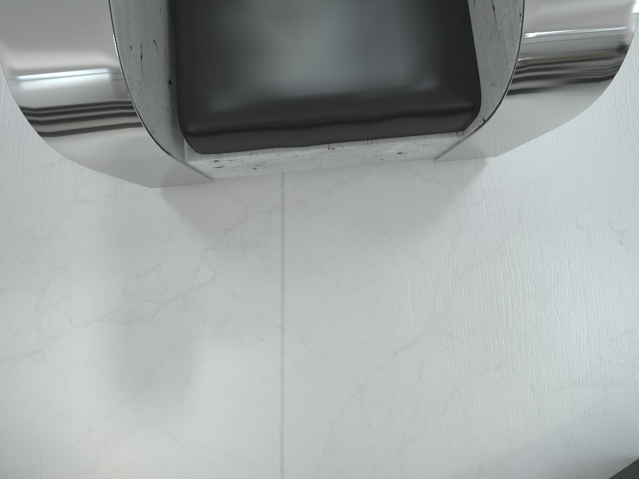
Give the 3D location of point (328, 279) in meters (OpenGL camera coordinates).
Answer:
(0.02, -0.14, -1.33)

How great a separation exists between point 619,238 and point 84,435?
136 centimetres

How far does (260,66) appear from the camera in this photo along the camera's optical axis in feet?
2.98

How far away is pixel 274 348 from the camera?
132 centimetres

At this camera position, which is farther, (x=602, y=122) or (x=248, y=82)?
(x=602, y=122)

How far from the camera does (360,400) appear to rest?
1320mm

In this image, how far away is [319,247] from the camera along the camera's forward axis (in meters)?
1.33

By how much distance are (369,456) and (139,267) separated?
0.71 metres

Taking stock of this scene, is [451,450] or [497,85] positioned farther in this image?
[451,450]

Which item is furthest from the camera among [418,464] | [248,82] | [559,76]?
[418,464]

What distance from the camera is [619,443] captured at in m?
1.32

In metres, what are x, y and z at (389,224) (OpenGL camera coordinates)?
(0.17, 0.00, -1.33)

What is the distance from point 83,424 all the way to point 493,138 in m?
1.13

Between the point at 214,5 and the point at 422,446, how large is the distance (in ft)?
3.49

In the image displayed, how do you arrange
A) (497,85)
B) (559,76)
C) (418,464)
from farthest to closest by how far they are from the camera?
(418,464) > (497,85) > (559,76)

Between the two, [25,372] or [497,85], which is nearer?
[497,85]

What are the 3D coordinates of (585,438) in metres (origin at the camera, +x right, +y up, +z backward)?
(0.63, -0.51, -1.32)

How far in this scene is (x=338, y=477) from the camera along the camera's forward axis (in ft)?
4.31

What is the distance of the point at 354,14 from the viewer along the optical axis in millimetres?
926

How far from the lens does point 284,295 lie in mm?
1327

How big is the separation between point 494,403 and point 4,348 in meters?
1.18

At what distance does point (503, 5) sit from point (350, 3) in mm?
269

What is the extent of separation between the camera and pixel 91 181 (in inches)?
52.6
